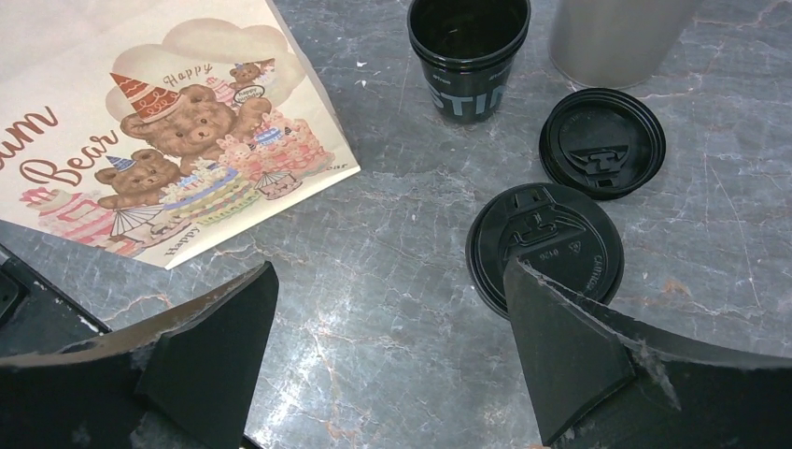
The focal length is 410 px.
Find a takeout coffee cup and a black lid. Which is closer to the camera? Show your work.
Takeout coffee cup: pixel (467, 89), depth ≈ 31.3 cm
Black lid: pixel (546, 238), depth ≈ 23.5 cm
Depths: 23.5 < 31.3
Closer: black lid
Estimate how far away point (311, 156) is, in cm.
33.4
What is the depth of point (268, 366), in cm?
33.9
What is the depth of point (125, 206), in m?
0.287
